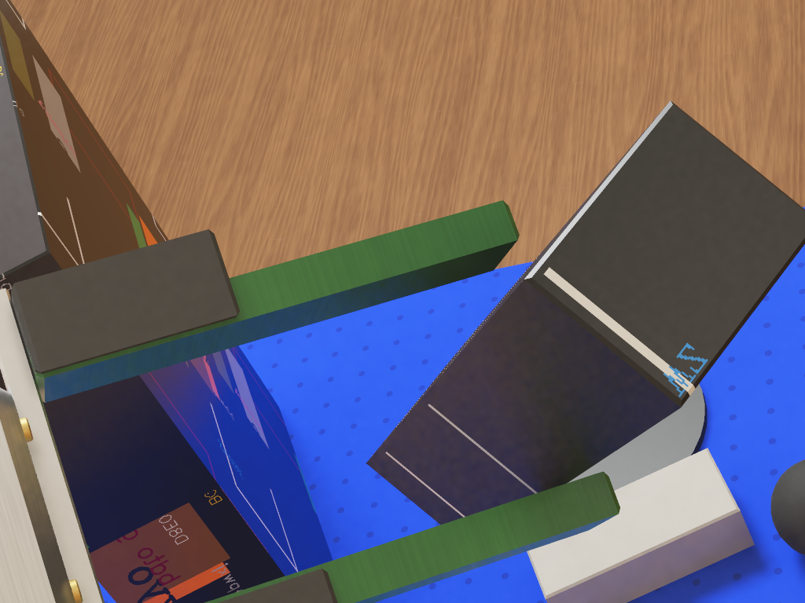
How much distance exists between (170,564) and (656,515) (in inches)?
7.90

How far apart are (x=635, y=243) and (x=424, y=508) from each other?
0.173m

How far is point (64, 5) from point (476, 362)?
272.4cm

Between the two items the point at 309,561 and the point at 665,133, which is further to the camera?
the point at 309,561

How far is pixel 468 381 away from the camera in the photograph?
0.382 metres

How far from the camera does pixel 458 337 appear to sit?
35.21 inches

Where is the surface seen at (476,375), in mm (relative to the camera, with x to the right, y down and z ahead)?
(15, 15, 375)

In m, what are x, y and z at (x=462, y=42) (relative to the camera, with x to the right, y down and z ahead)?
(0.081, -0.351, 2.509)

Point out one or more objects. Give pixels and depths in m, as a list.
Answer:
- box [600, 326]: 0.320 m

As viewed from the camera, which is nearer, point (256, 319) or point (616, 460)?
point (256, 319)

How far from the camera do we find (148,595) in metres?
0.675

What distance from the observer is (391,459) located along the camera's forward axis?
467mm

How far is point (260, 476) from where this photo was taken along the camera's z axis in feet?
2.456

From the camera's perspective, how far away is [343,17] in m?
2.660

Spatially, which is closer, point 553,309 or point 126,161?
point 553,309

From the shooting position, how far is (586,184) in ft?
7.275

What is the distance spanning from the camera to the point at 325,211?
7.782 ft

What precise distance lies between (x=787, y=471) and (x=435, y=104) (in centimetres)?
175.1
